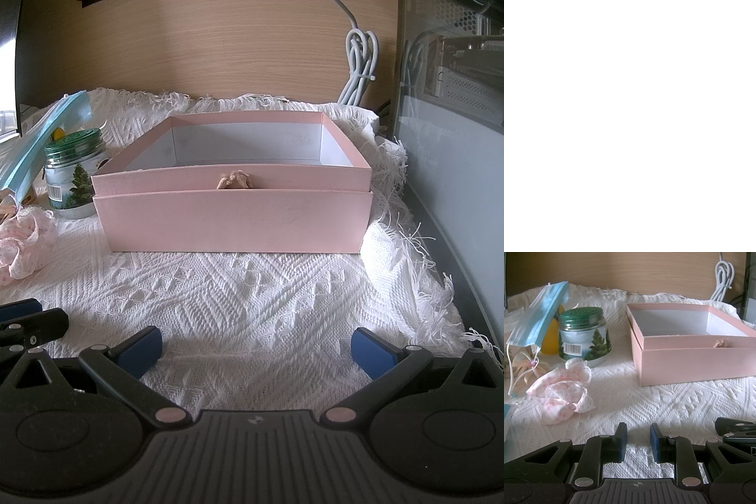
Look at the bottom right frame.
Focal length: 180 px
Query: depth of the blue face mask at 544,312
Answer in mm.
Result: 246 millimetres.
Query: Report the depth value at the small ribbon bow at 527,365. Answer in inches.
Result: 9.5 inches.
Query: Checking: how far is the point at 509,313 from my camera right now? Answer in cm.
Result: 21.5 centimetres.
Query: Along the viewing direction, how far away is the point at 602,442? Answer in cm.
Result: 9.5 centimetres.
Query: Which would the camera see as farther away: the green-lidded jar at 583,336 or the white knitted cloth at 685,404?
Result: The green-lidded jar.
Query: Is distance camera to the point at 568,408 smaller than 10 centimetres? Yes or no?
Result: No.
